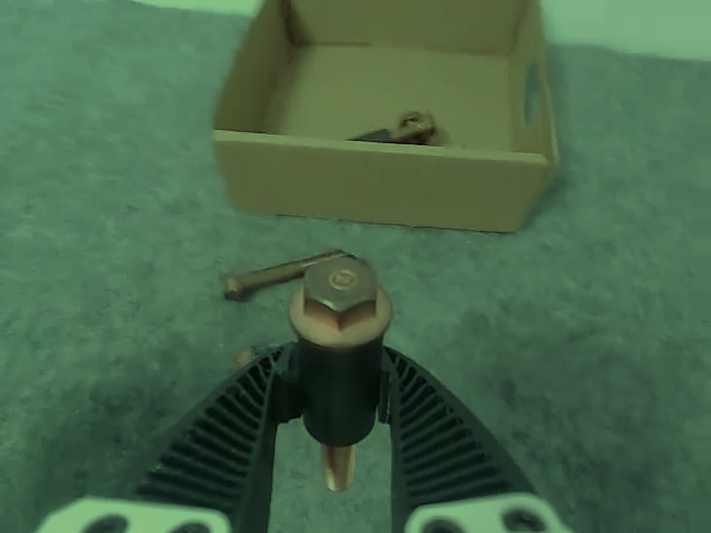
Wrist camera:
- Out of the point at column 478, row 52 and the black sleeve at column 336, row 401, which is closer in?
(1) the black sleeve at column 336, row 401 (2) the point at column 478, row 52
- (1)
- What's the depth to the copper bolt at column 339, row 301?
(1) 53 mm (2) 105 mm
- (2)
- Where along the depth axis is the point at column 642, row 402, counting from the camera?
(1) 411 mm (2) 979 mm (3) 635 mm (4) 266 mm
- (4)
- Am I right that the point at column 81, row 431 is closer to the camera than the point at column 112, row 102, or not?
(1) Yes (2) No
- (1)
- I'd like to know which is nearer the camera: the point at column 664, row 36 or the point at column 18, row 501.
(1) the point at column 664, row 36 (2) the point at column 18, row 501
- (2)
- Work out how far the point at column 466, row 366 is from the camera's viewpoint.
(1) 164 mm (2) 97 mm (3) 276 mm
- (3)
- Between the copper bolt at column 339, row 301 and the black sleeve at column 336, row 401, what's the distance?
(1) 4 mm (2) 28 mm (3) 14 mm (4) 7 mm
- (2)
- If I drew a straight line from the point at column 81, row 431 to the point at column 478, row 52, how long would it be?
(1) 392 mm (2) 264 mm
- (1)
